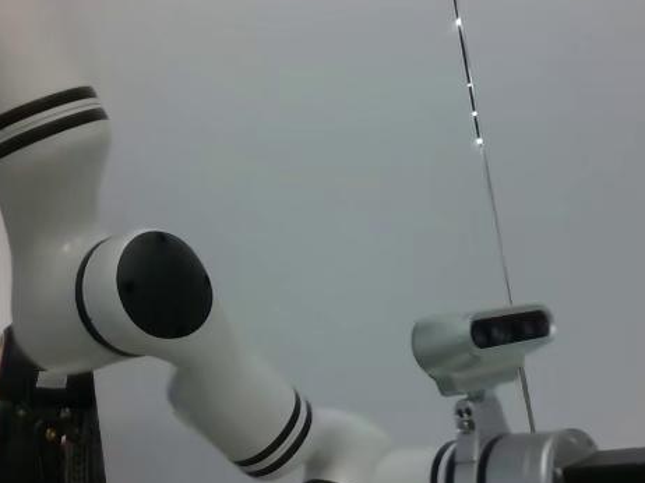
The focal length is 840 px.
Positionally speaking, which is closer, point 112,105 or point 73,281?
point 73,281

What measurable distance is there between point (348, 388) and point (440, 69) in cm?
33.2

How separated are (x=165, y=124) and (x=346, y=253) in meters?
0.23

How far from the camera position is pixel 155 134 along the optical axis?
868 mm

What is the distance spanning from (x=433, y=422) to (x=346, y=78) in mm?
352

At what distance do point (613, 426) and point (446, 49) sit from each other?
404 millimetres

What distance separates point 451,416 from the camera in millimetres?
821

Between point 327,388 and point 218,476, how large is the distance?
0.13 meters

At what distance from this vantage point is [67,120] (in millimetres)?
492

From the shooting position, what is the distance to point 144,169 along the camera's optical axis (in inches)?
34.11

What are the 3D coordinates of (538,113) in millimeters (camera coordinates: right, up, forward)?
(214, 127, 826)

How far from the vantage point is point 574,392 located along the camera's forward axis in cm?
81.0

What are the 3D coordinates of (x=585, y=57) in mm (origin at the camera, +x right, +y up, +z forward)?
(262, 183, 824)

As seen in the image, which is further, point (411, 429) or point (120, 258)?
point (411, 429)

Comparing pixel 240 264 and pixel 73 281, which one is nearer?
pixel 73 281

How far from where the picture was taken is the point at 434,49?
0.84 m

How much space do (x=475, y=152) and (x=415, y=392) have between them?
24.4 centimetres

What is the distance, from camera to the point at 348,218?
0.84 m

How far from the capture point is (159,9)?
2.874 ft

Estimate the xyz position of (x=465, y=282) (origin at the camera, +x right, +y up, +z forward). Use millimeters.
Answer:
(141, -41, 826)

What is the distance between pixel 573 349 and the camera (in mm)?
811
